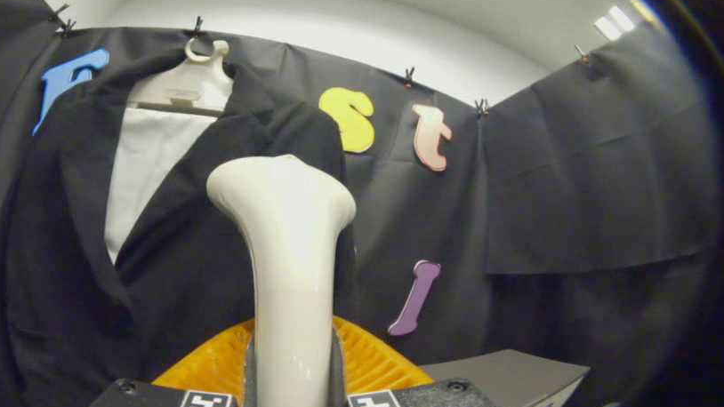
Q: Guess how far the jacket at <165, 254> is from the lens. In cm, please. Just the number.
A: 20.4
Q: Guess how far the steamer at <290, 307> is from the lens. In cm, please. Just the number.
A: 10.7
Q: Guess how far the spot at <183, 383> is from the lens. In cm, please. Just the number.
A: 6.3
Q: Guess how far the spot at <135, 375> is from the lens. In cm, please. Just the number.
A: 14.9
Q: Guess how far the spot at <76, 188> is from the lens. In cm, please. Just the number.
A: 16.6
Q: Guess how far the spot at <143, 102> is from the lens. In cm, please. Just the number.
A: 24.8
